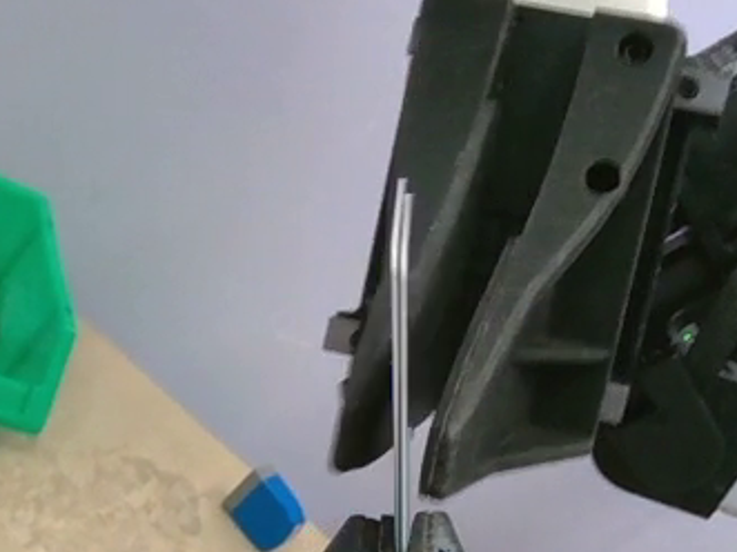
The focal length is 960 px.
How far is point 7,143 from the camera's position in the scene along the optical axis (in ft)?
2.513

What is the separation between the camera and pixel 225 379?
0.762 m

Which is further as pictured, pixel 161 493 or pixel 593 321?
pixel 161 493

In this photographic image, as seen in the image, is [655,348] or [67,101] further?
[67,101]

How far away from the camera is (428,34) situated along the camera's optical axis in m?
0.224

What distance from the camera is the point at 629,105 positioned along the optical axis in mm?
206

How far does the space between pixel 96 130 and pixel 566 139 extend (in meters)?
0.598

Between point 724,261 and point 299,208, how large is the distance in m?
0.447

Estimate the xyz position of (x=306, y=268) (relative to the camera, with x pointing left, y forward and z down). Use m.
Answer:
(0.045, 0.727, -0.004)

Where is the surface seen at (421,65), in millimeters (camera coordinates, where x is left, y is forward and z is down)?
(-13, 221, -47)

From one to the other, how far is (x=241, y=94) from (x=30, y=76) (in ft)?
0.544

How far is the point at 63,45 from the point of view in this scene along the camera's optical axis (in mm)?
738

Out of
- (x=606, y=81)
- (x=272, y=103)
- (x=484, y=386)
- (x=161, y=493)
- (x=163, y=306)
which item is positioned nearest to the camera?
(x=484, y=386)

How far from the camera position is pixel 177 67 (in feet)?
2.360

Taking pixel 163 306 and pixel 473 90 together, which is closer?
pixel 473 90

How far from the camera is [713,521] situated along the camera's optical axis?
69.9cm

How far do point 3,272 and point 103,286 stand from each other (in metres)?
0.103

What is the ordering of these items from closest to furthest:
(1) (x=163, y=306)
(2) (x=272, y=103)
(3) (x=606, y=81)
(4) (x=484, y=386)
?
(4) (x=484, y=386) → (3) (x=606, y=81) → (2) (x=272, y=103) → (1) (x=163, y=306)

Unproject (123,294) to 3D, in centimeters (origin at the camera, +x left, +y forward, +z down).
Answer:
(18.9, 76.8, 1.7)

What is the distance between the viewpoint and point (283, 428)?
0.760m

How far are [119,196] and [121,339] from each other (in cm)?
11.2

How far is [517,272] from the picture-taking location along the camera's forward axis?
19.0 cm

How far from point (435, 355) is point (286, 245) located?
0.526 m
